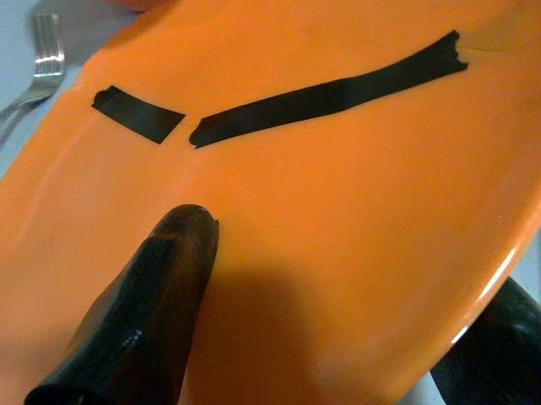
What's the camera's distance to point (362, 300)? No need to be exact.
Looks like 7 centimeters.
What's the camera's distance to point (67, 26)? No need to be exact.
Looks like 25 centimeters.
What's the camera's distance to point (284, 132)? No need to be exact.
Looks like 11 centimeters.
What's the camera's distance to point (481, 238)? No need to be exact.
Looks like 6 centimeters.
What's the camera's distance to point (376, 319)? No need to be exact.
Looks like 7 centimeters.
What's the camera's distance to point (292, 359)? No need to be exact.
Looks like 7 centimeters.
